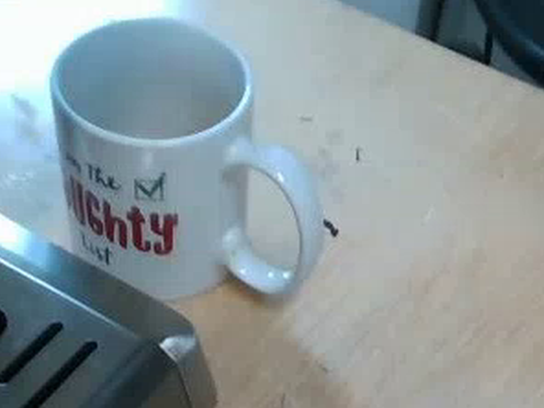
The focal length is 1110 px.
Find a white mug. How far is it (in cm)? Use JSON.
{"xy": [151, 94], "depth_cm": 49.7}
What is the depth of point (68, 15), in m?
0.617
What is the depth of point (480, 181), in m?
0.571
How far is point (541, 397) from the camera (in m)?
0.490
